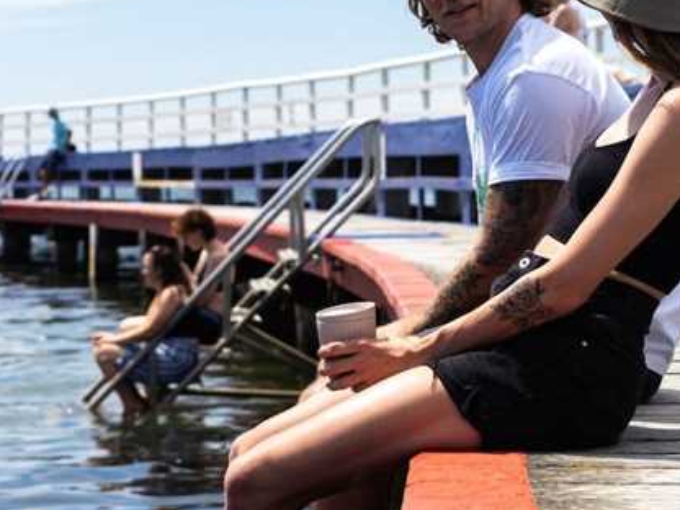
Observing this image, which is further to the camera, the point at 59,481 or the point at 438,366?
the point at 59,481

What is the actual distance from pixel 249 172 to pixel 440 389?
28.5m

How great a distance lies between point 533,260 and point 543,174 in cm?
35

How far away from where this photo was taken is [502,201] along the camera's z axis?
12.5 ft

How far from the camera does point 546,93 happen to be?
12.4 ft

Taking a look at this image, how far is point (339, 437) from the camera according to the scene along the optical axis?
10.5ft

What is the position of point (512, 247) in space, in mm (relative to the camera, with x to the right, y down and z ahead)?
(380, -17, 3814)

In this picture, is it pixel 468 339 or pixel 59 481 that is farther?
pixel 59 481

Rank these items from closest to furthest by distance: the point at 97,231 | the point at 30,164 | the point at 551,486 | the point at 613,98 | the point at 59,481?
the point at 551,486
the point at 613,98
the point at 59,481
the point at 97,231
the point at 30,164

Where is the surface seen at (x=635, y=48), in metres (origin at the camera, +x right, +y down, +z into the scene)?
(0.59, -0.41, 3.42)

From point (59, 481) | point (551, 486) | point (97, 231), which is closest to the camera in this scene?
point (551, 486)

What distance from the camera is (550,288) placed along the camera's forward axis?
330 centimetres

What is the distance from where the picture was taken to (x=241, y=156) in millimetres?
25611

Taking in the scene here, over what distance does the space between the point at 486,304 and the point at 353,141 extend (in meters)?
19.2

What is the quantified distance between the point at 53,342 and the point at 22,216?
41.1ft

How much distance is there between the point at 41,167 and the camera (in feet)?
106

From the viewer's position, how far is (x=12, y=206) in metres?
28.2

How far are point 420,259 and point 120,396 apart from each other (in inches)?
79.1

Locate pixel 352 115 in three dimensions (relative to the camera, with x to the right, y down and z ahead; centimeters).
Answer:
(15, -171, 2104)

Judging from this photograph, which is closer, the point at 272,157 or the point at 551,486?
the point at 551,486

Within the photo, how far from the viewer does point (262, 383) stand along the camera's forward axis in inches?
477

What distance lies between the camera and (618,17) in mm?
3343

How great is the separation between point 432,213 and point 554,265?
809 inches
